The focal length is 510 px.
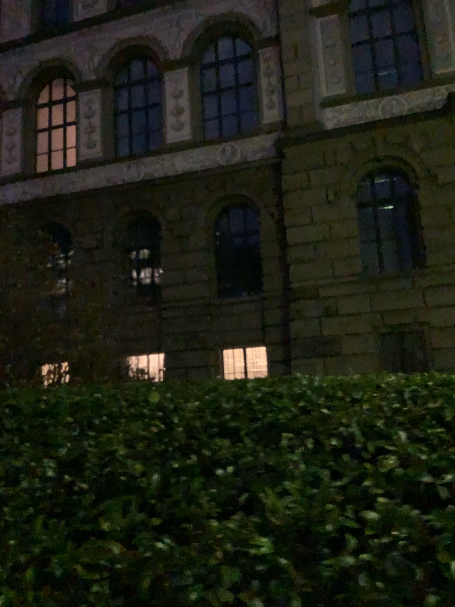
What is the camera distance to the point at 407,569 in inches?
47.9

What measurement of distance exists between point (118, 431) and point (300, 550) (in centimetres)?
84

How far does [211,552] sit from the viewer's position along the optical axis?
4.43ft

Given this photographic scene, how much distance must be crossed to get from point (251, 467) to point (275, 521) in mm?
293

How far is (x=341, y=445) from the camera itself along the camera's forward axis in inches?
69.7

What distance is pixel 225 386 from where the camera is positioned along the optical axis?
8.00 ft

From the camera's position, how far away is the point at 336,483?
150cm

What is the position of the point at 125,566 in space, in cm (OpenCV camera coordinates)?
(-27, 73, 138)

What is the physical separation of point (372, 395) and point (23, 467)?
52.6 inches

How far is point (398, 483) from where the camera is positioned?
147 cm

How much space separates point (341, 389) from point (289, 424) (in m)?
0.36

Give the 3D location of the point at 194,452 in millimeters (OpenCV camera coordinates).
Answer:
(-112, 545, 1778)

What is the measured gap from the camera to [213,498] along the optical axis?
1.56m

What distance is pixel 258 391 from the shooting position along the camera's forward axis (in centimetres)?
227

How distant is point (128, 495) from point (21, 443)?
1.99 ft

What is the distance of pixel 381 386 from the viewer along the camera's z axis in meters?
2.13

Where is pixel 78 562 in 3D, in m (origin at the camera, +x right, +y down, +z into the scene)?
(-0.41, 0.73, 1.40)
